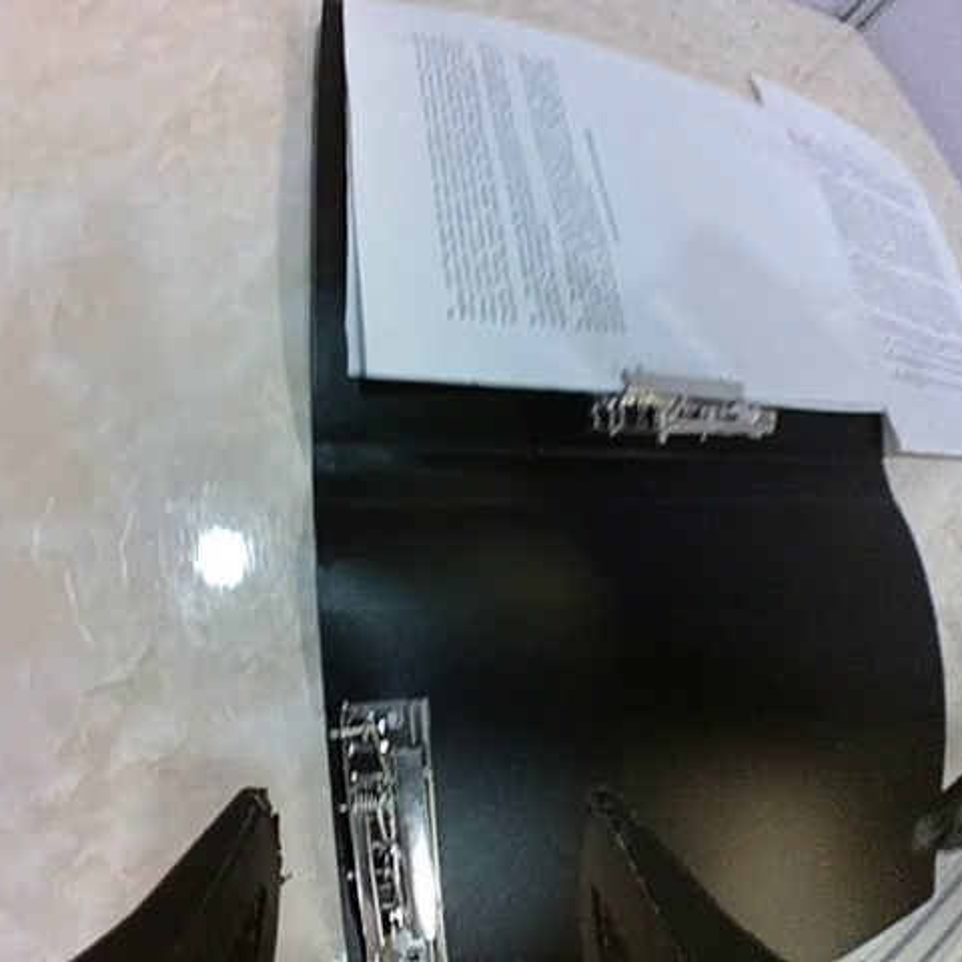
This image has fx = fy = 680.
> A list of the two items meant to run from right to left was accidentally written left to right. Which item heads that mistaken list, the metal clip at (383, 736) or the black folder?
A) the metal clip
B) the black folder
A) the metal clip
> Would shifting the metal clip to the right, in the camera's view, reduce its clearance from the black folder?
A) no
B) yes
B) yes
